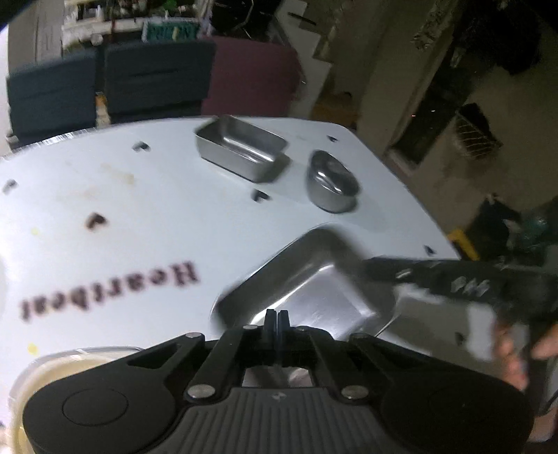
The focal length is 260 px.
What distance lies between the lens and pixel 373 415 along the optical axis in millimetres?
49

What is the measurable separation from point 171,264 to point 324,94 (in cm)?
279.2

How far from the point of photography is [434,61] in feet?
5.096

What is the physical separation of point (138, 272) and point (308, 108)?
242.5 cm

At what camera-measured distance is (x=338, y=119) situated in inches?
95.88

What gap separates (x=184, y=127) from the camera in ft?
1.428

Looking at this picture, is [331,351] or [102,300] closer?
[331,351]

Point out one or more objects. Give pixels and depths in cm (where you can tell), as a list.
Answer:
- pale round dish (70,356)
- white table (157,196): 32.3 cm
- square steel tray (314,290)

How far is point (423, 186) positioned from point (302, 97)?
1370mm

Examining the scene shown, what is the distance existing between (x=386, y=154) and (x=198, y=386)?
2.825m

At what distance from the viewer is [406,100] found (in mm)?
1942

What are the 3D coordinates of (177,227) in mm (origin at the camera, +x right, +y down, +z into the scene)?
(-124, -35, 304)

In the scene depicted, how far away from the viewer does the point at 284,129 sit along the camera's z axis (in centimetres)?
52.8

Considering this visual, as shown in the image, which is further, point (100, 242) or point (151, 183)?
point (151, 183)

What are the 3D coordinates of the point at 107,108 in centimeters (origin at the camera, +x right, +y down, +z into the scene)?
(-56.4, -48.8, 62.4)

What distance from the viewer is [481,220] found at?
1.416 metres

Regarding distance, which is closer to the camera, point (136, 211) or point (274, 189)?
point (136, 211)

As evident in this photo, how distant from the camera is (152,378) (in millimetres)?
61
